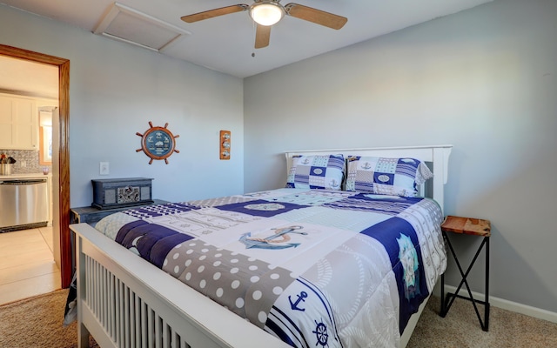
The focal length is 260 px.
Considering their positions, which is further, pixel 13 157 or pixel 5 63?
pixel 13 157

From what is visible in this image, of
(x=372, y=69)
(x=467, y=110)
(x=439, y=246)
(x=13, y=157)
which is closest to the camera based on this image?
(x=439, y=246)

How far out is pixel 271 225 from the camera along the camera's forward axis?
1.21 metres

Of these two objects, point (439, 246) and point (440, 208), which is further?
point (440, 208)

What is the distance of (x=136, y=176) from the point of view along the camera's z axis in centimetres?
271

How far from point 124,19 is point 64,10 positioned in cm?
42

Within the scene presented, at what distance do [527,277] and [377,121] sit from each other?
1.65 meters

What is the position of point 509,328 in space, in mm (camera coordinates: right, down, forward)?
(1533, 1025, 1743)

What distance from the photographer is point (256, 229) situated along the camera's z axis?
45.3 inches

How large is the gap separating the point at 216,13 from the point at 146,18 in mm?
869

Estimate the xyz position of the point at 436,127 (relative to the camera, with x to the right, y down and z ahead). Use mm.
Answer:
(1346, -397, 2240)

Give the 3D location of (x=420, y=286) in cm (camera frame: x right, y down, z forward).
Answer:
(70, 56, 130)

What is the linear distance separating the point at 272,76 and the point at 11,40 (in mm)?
2443

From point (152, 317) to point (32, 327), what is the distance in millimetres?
1534

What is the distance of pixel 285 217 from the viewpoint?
138 cm

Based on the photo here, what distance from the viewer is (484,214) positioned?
80.4 inches

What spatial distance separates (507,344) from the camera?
1.59m

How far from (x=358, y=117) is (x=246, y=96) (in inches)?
68.2

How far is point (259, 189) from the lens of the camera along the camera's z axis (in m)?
3.63

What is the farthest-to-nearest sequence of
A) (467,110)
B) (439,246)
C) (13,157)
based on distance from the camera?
(13,157) → (467,110) → (439,246)

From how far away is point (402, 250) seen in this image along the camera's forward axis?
1.14 meters

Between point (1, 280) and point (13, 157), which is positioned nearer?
point (1, 280)

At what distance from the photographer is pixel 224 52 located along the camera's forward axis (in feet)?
9.46
